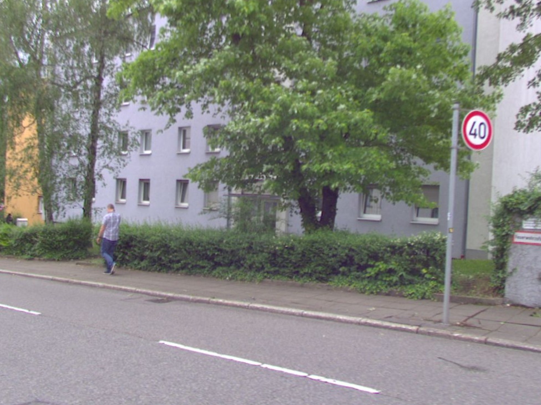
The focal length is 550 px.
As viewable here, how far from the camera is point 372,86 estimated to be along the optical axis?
13.1 metres

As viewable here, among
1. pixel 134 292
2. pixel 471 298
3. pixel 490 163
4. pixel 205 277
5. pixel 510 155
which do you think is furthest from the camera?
pixel 510 155

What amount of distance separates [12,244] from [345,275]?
1404 cm

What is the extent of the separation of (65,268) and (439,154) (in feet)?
36.3

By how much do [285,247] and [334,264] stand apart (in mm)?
1265

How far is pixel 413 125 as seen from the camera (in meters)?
13.1

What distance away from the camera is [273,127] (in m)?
11.4

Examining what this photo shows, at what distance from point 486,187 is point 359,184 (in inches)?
349

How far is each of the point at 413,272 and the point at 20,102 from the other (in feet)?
46.3

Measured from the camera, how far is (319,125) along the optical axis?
1126cm

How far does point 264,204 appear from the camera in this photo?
20.7m

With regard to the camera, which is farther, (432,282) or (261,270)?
(261,270)

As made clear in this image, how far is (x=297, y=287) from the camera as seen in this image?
1196cm

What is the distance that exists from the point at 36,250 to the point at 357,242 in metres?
12.7

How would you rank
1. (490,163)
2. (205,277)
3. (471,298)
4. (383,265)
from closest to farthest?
(471,298) → (383,265) → (205,277) → (490,163)

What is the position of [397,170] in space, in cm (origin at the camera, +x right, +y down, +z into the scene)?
(279, -67, 1239)

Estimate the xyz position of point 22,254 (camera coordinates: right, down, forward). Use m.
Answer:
(-9.05, 1.84, 19.70)

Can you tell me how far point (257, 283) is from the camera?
498 inches

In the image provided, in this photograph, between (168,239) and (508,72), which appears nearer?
(508,72)

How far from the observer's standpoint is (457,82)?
12715 mm

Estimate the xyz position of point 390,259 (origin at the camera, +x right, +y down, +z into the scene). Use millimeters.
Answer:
(2297, 1061, 10780)

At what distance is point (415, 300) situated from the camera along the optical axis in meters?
10.1

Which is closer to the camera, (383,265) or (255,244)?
(383,265)
